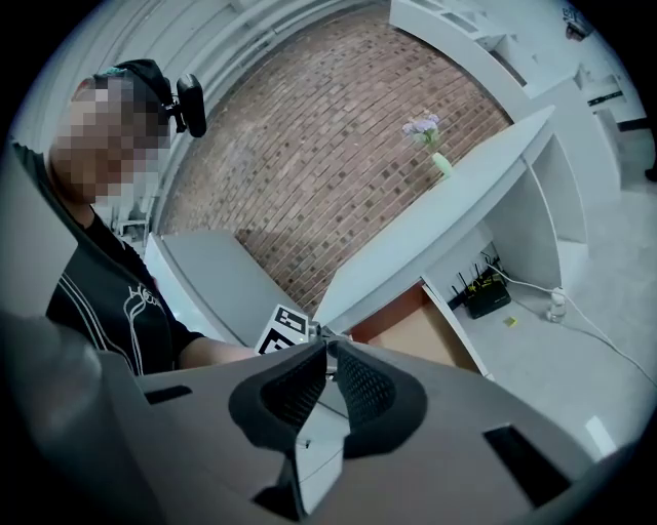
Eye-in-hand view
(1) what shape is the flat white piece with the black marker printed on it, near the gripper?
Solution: it looks roughly square.
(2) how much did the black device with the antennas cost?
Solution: i can't tell its price from a photo.
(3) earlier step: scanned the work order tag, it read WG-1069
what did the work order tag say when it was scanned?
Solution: the work order tag read WG-1069.
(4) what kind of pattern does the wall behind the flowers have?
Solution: rows of reddish-brown bricks
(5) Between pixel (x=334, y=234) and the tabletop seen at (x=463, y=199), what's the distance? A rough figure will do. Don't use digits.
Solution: thirty inches
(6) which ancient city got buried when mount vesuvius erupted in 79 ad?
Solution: pompeii was buried by that eruption, along with nearby herculaneum.
